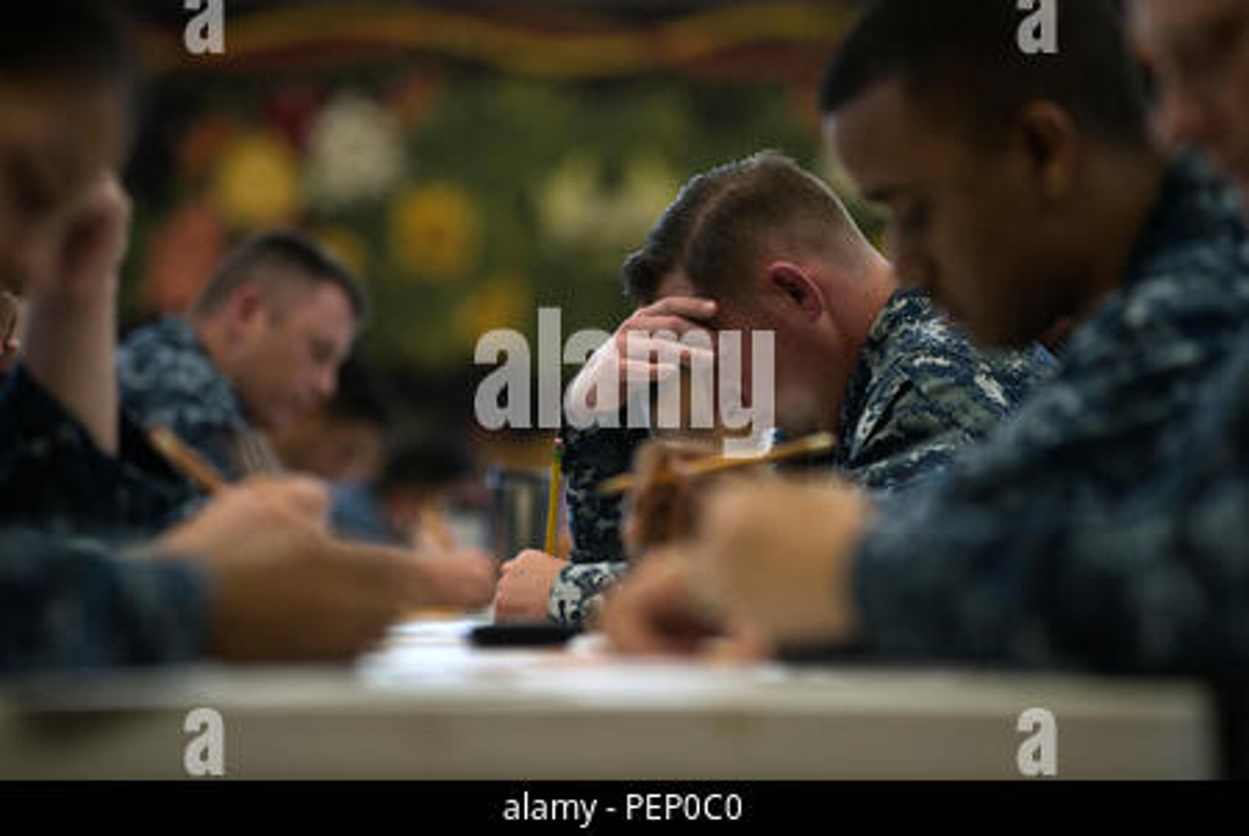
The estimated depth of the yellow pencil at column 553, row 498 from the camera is 2.08 m.
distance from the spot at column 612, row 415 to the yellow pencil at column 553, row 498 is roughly 0.09 m
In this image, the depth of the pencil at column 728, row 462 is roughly 1.50 m.
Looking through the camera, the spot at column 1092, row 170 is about 1.31 m away.
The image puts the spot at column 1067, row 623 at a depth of 1.11 m.
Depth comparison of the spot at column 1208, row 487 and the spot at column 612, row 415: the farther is the spot at column 612, row 415.
